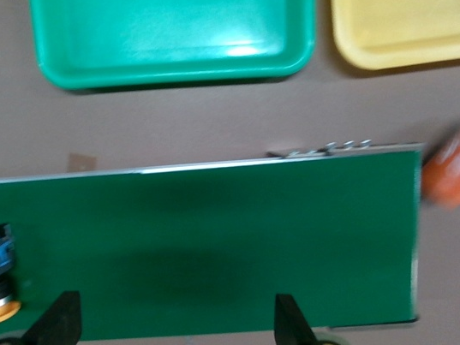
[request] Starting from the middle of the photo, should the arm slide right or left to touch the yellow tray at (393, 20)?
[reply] Right.
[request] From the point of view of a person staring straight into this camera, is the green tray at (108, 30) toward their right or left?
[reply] Right.
